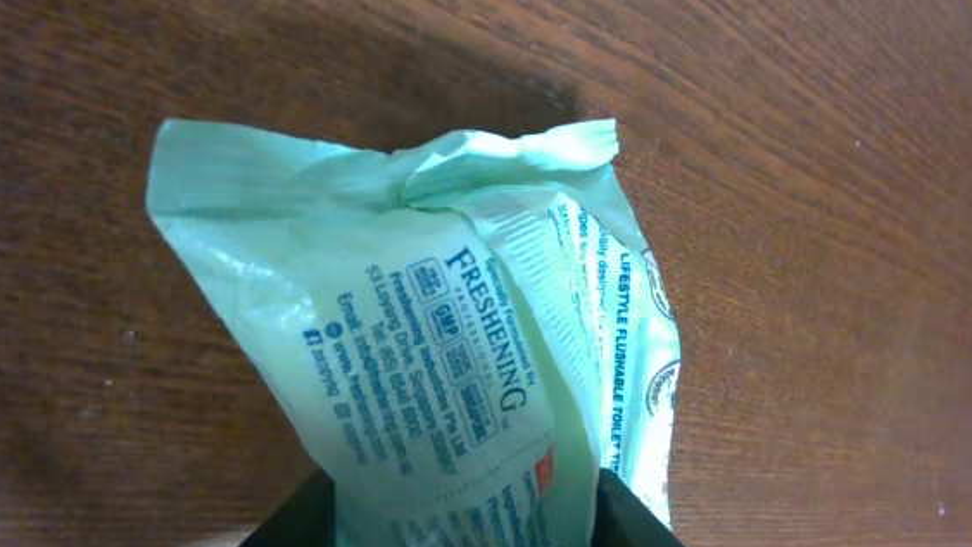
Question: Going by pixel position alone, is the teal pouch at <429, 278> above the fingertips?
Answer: yes

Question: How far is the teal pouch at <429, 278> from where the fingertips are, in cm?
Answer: 4.1

